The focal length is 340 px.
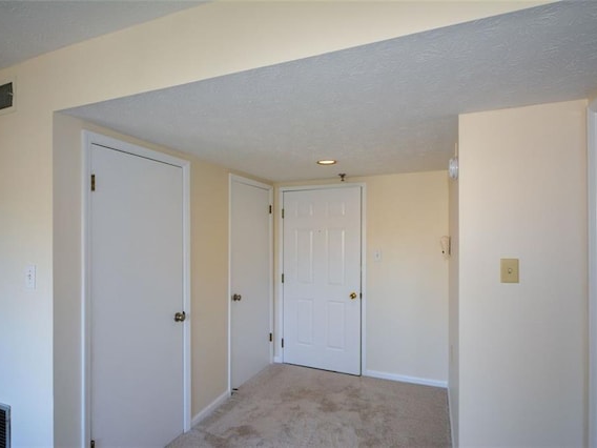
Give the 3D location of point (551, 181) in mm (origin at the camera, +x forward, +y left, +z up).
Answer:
(1543, -1122, 189)

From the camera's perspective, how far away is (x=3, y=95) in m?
1.75

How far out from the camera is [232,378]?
3121 millimetres

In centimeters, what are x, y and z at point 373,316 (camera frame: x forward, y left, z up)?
(351, -77, -94)

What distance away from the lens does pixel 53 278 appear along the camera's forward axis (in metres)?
1.61

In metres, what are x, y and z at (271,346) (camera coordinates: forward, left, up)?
(3.85, 0.31, -1.39)

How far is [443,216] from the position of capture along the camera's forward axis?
10.7ft

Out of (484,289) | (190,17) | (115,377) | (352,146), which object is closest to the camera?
(190,17)

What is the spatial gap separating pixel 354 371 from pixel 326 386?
0.42 m

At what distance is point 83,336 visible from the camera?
175 centimetres

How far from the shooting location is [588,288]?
1478 mm

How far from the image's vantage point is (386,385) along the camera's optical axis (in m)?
3.31

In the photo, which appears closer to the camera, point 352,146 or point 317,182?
point 352,146

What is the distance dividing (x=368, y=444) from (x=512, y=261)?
1.67m

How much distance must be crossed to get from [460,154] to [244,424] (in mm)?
2423

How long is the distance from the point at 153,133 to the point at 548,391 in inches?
94.5

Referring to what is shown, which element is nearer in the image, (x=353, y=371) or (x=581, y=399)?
(x=581, y=399)

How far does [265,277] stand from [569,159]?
2.83 m

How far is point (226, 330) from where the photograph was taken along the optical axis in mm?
3020

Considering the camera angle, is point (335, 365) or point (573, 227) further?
point (335, 365)

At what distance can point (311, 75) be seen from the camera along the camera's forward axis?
1241 millimetres

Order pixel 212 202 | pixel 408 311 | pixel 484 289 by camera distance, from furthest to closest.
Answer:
pixel 408 311, pixel 212 202, pixel 484 289

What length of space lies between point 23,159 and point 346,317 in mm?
2997
